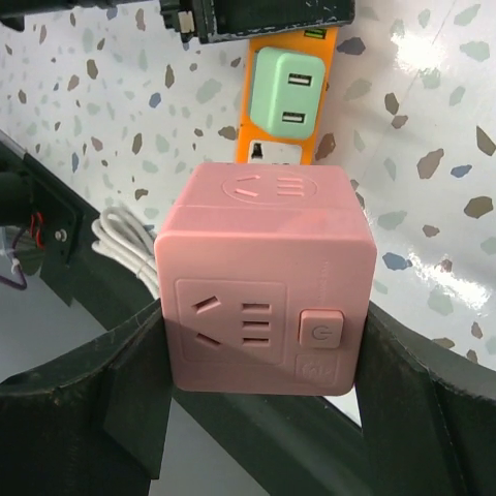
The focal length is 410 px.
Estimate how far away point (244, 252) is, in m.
0.104
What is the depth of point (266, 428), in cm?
34.8
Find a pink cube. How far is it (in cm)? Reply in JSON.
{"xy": [266, 280], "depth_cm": 10.7}
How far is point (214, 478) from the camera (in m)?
0.390
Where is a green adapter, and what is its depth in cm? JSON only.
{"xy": [288, 92], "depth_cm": 20.0}
